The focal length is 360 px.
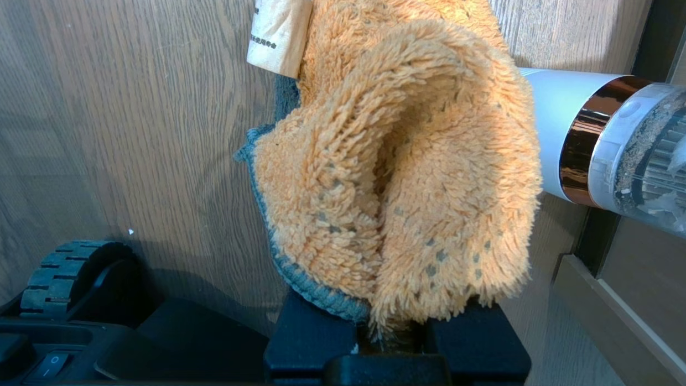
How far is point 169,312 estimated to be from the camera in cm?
45.5

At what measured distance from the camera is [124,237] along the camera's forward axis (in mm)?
477

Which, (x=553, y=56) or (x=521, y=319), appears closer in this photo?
(x=553, y=56)

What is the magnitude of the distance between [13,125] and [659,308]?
0.729 metres

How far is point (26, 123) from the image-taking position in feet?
1.369

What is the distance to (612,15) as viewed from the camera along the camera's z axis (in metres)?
0.336

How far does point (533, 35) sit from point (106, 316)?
22.14 inches

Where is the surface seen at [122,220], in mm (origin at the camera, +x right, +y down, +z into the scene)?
(-289, 37, 467)

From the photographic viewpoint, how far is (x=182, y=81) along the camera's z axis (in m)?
0.387

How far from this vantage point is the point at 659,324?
34.1cm

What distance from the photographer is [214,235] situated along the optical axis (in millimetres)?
468

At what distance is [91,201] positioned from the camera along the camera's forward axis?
457 millimetres

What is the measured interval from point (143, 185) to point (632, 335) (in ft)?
1.880

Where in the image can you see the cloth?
(401,179)

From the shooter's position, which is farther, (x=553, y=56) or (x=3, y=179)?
(x=3, y=179)

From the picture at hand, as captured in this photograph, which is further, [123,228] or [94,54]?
[123,228]

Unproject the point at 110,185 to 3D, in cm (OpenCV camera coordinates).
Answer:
(-29.0, -0.9, 44.6)

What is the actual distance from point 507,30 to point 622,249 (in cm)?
26.8
